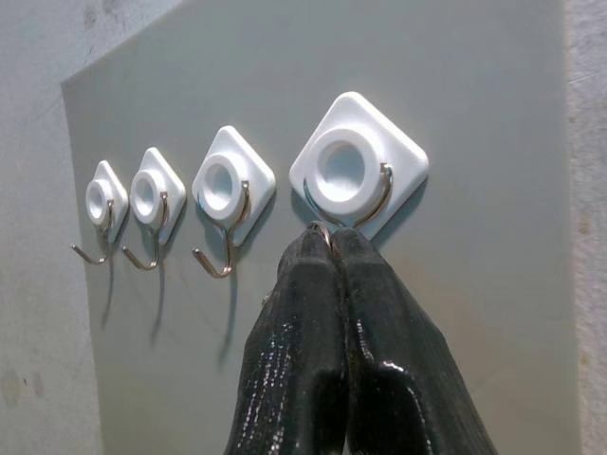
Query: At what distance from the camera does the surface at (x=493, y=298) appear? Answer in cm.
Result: 11.0
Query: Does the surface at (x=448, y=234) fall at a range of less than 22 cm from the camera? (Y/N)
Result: Y
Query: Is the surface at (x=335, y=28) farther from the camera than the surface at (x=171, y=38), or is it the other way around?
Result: surface at (x=171, y=38)
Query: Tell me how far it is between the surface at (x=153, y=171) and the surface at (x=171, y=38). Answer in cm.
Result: 6.9
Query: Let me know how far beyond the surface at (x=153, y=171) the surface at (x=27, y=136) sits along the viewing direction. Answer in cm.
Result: 13.6
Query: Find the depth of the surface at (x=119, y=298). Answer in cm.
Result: 25.4
